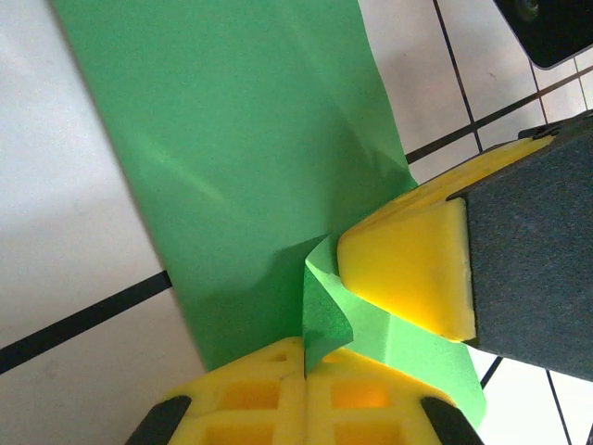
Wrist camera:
- Which one's nearer, the spot at x=333, y=180 or the spot at x=125, y=318?
[A] the spot at x=125, y=318
[B] the spot at x=333, y=180
- [A]
- Need depth of the spot at x=456, y=184 from the camera.
[A] 6.4 centimeters
[B] 14.4 centimeters
[C] 9.6 centimeters
- [C]
- how far is it the spot at x=85, y=408 to the spot at x=541, y=20
[A] 10.6 centimeters
[B] 7.0 centimeters
[C] 16.1 centimeters
- [C]
- Is the spot at x=541, y=20 or is the spot at x=85, y=408 the farther one from the camera?
[A] the spot at x=541, y=20
[B] the spot at x=85, y=408
- [A]
- Which is nearer in depth, the spot at x=381, y=154 or the spot at x=103, y=353?
[A] the spot at x=103, y=353
[B] the spot at x=381, y=154
- [A]
